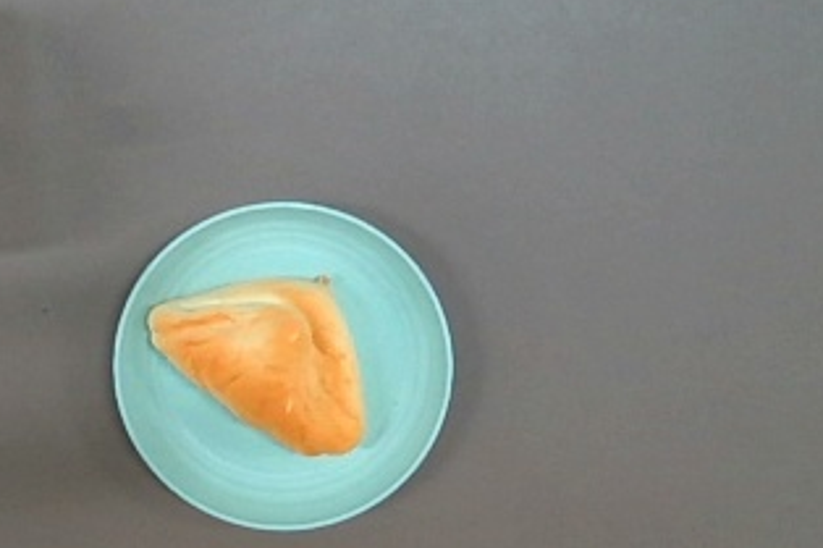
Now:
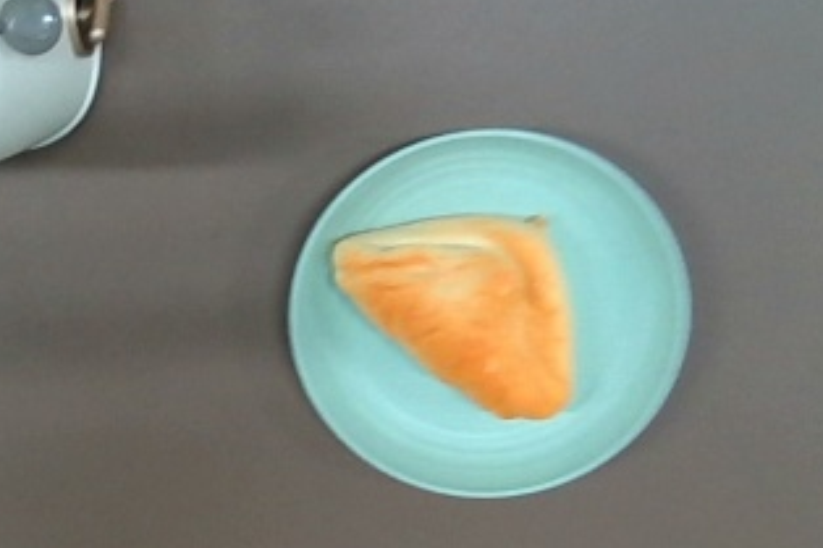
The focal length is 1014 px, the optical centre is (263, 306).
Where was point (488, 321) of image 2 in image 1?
[283, 365]
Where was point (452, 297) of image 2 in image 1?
[249, 346]
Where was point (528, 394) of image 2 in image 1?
[325, 431]
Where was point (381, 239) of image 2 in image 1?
[188, 303]
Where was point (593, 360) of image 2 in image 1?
[380, 399]
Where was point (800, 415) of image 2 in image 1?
[559, 435]
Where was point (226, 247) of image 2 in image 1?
[55, 320]
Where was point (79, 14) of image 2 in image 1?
out of view
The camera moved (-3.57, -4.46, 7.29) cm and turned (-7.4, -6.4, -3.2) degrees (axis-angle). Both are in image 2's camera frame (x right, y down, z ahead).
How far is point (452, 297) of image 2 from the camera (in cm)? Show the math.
In image 1: (249, 346)
Lens distortion: small
With the camera's turn undone = (249, 346) rotated by (7.4, 6.4, 3.2) degrees = (364, 217)
Shift in x = 364 − 452 = -88 px
Pixels from centre = 364 − 263 = 101 px
Depth = (focal length × move right − pixels from centre × move ahead) / shift = (1014 × (-3.57) − 101 × 7.29) / (-88) = (-3619.98 − 736.29) / (-88) = -4356.27 / (-88) = 49.5 cm
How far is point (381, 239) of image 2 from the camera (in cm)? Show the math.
In image 1: (188, 303)
Lens distortion: small
With the camera's turn undone = (188, 303) rotated by (7.4, 6.4, 3.2) degrees = (305, 170)
Shift in x = 305 − 381 = -76 px
Pixels from centre = 305 − 263 = 42 px
Depth = (focal length × move right − pixels from centre × move ahead) / shift = (1014 × (-3.57) − 42 × 7.29) / (-76) = (-3619.98 − 306.18) / (-76) = -3926.16 / (-76) = 51.7 cm
